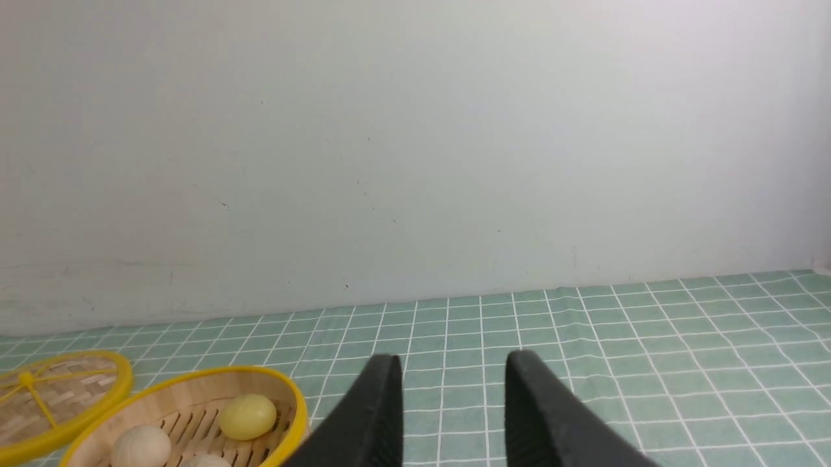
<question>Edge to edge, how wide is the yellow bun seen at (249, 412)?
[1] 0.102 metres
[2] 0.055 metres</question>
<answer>2</answer>
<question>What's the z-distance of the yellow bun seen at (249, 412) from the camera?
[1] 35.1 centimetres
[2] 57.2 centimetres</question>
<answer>2</answer>
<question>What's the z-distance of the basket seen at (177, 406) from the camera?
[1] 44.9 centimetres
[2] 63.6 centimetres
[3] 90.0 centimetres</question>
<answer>2</answer>
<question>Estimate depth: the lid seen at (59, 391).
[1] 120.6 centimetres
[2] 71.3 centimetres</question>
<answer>2</answer>
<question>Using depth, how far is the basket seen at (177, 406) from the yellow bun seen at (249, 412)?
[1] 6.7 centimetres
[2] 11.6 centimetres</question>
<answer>2</answer>
